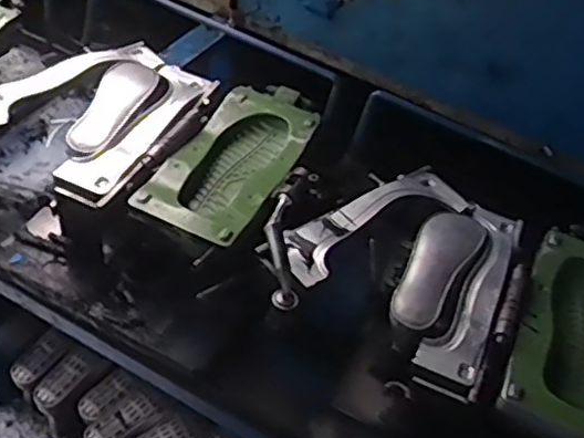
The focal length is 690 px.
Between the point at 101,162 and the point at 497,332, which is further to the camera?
the point at 101,162

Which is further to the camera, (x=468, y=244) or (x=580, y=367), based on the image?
(x=468, y=244)

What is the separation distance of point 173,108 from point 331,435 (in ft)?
1.988

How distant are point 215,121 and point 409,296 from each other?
479 millimetres

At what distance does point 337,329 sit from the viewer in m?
1.175

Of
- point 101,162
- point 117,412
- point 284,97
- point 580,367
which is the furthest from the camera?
point 117,412

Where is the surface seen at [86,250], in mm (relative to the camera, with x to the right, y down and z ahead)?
(-333, 51, 1133)

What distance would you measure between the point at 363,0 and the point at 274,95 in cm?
64.2

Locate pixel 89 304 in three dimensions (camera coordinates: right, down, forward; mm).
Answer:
(-322, 136, 1106)

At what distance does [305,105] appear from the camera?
128.9 cm

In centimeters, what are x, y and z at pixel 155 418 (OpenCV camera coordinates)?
(-29.9, 43.7, 152.3)

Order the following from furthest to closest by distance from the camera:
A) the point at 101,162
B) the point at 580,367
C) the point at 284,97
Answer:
the point at 284,97 > the point at 101,162 > the point at 580,367

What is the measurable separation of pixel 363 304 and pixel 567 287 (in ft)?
1.103

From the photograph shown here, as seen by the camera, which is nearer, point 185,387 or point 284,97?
point 185,387

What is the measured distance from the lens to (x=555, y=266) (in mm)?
1100

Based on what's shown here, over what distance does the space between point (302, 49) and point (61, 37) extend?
0.732 m

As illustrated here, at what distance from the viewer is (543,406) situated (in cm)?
90.4

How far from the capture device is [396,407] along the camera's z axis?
101.7 centimetres

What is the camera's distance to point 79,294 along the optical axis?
3.658ft

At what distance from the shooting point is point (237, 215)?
1066 mm

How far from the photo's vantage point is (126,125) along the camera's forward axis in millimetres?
1155

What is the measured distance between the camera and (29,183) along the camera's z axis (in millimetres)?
1264

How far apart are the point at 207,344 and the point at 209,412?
157 millimetres
